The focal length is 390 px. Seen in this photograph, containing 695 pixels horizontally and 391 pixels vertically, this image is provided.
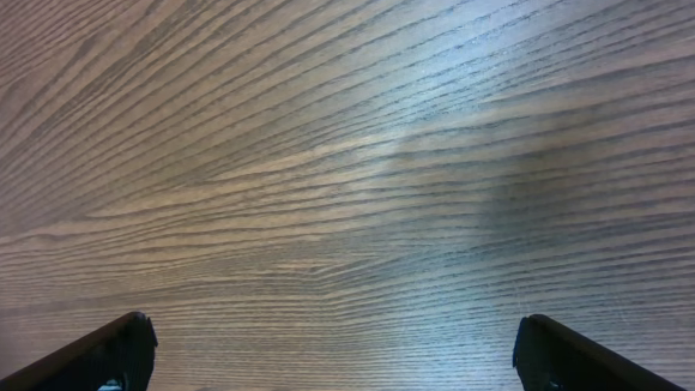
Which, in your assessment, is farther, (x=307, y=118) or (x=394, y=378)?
(x=394, y=378)

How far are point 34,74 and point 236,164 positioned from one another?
0.650 ft

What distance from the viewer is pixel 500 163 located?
0.654ft

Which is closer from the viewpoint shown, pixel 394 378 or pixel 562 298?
pixel 562 298

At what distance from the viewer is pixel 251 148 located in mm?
246

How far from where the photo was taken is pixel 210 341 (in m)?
0.303

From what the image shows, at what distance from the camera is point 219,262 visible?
10.99 inches

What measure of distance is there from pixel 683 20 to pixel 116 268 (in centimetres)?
39.2

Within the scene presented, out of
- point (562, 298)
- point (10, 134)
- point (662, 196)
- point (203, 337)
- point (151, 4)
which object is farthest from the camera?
point (10, 134)

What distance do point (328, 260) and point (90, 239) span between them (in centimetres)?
22.1

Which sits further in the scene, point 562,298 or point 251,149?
point 251,149

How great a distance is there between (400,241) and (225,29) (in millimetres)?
165

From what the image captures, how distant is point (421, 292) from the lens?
232 millimetres

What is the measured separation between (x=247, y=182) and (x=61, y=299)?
0.844ft

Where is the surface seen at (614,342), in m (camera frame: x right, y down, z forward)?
(0.136, 0.075, 0.202)

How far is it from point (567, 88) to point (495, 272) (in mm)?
99

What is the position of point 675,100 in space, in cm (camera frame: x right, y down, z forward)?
(14.0, -4.1, 16.9)

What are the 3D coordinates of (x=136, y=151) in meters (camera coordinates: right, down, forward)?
(-0.157, -0.032, 0.281)

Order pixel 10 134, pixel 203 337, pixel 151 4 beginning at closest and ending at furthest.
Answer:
pixel 151 4
pixel 203 337
pixel 10 134

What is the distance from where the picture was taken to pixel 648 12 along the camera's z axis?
16.5cm

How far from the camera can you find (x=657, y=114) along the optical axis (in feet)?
0.567

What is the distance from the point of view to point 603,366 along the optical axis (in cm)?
6.8

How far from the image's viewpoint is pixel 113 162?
0.957 feet
